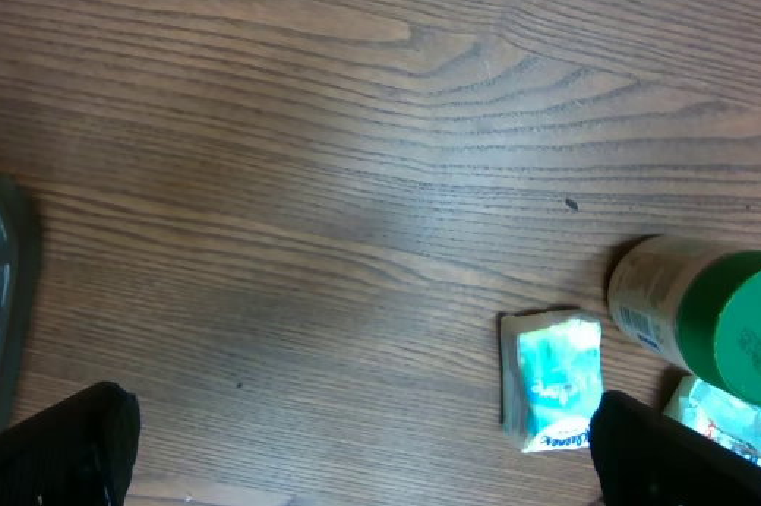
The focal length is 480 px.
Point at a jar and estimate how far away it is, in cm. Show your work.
Position in the image: (719, 303)
Opposite edges: (710, 383), (734, 246)
Apparent span = √((734 - 710)² + (383 - 246)²) = 139 px
Physical span ≈ 6.2 cm
Depth = focal length × physical span / apparent span = 480 × 6.2 / 139 = 21.4 cm
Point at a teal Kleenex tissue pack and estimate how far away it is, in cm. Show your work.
Position in the image: (550, 342)
Opposite edges: (550, 313), (554, 448)
Apparent span = √((554 - 550)² + (448 - 313)²) = 135 px
Physical span ≈ 7.5 cm
Depth = focal length × physical span / apparent span = 480 × 7.5 / 135 = 26.7 cm
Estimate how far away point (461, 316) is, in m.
0.278
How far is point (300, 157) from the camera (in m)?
0.262
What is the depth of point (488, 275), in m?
0.276
